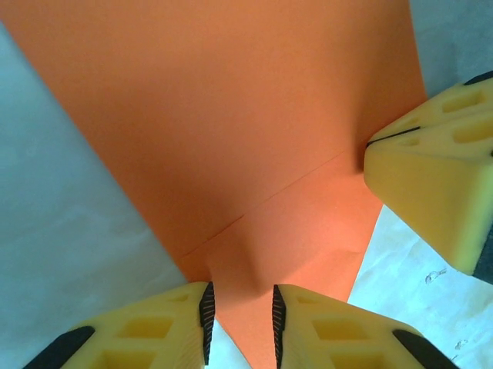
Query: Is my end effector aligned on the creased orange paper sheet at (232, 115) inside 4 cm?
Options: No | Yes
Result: No
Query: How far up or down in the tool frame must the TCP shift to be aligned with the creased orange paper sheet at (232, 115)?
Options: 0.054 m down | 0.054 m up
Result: 0.054 m up
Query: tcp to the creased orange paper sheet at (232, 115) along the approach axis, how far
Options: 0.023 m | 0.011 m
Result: 0.011 m
